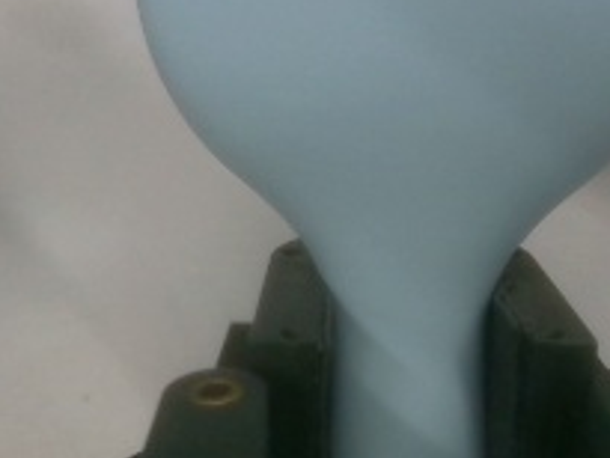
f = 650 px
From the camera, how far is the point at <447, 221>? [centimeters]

7.7 cm

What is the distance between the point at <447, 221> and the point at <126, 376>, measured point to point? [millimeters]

132 mm

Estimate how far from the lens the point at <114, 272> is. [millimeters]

203 mm

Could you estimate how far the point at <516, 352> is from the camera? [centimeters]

7.2 cm

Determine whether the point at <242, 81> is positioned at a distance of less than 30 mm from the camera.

Nope

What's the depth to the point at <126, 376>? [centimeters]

18.3 cm

